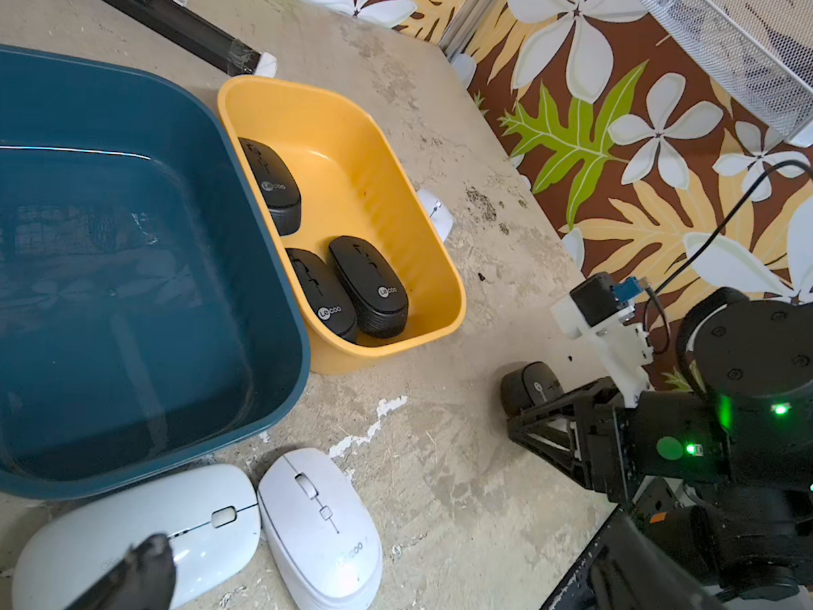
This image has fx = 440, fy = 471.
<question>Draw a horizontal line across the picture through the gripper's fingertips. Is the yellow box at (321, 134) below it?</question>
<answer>Nope.</answer>
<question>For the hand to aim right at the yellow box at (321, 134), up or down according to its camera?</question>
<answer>Up.</answer>
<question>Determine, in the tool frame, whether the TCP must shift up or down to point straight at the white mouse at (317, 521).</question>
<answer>Down.</answer>
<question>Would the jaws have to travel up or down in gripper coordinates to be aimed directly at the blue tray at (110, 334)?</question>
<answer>Down.</answer>
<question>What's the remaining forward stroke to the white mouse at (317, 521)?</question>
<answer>Approx. 0.117m.</answer>
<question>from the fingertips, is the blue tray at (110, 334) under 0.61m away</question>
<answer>Yep.</answer>
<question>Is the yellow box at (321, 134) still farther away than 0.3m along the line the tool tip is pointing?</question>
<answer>Yep.</answer>
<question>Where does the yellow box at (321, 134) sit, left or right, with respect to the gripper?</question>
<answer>Left.</answer>
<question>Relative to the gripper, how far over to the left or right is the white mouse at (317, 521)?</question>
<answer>Left 0.048m.</answer>
